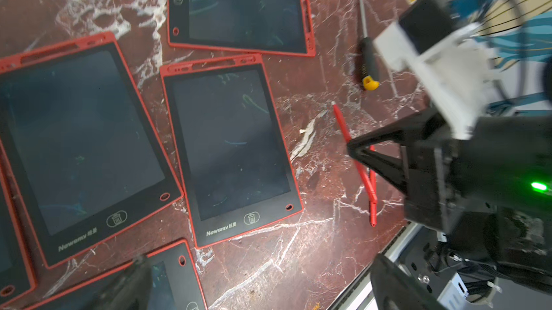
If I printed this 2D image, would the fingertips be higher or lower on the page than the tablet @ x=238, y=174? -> Lower
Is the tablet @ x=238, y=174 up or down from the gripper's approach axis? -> down
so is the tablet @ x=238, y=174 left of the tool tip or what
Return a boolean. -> True
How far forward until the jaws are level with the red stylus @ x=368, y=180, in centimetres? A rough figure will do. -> 20
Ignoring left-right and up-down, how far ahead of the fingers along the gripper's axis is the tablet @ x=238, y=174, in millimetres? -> 176
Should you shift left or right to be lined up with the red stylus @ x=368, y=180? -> right
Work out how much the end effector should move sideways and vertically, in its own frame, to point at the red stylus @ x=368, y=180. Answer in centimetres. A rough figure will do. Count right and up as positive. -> (16, -11)
